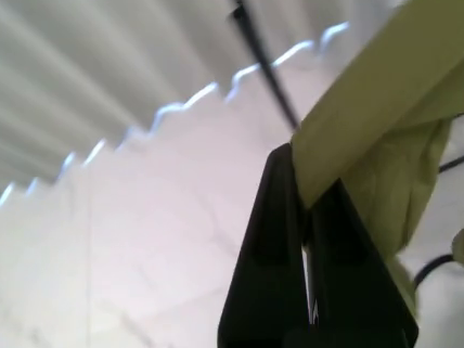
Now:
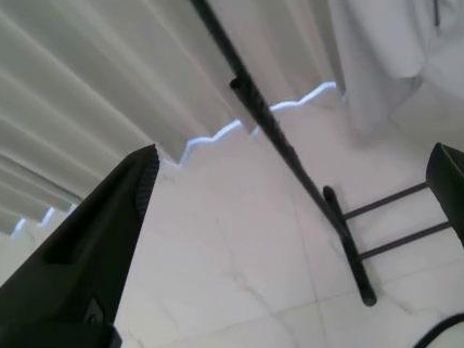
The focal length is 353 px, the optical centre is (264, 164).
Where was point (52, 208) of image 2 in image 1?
[10, 188]
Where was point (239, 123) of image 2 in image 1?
[213, 86]
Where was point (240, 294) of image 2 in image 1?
[227, 258]
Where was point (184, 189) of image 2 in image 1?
[158, 158]
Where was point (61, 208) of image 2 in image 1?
[20, 187]
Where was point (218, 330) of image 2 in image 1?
[207, 295]
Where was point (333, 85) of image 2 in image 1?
[307, 45]
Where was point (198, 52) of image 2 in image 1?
[169, 8]
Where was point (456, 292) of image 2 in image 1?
[441, 236]
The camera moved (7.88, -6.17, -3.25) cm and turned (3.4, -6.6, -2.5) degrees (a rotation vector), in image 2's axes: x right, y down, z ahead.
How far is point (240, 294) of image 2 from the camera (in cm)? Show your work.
Same point in image 1: (227, 258)
Lens distortion: small
Without the rotation = (227, 258) rotated by (-3.4, 6.6, 2.5) degrees = (263, 279)
Parallax in x = 263 - 240 = 23 px
Pixels from centre = 263 - 264 = -1 px
Depth = (focal length * move right - pixels from centre * move ahead) / parallax = (353 * 7.88 - (-1) * (-3.25)) / 23 = (2781.64 - 3.25) / 23 = 2778.39 / 23 = 120.8 cm
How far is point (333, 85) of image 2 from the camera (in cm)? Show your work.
Same point in image 1: (307, 45)
Lens distortion: small
Without the rotation = (307, 45) rotated by (-3.4, 6.6, 2.5) degrees = (353, 68)
Parallax in x = 353 - 333 = 20 px
Pixels from centre = 353 - 264 = 89 px
Depth = (focal length * move right - pixels from centre * move ahead) / parallax = (353 * 7.88 - 89 * (-3.25)) / 20 = (2781.64 - (-289.25)) / 20 = 3070.89 / 20 = 153.5 cm
